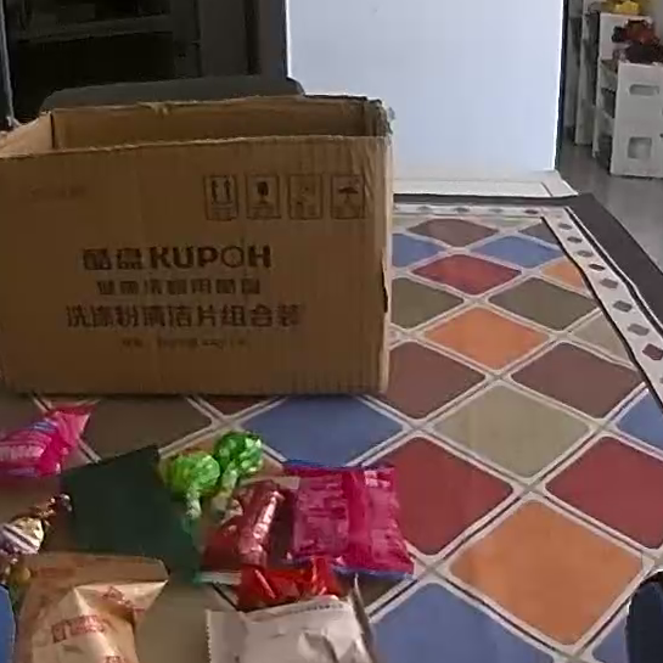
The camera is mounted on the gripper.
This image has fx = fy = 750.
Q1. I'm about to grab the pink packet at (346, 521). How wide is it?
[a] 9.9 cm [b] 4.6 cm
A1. b

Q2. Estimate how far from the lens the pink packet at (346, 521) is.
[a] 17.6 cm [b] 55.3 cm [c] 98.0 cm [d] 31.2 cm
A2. d

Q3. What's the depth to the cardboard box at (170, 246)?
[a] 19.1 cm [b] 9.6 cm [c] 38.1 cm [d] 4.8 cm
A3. c

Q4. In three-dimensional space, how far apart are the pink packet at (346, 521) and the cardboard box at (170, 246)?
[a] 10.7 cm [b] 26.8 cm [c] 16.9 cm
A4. c

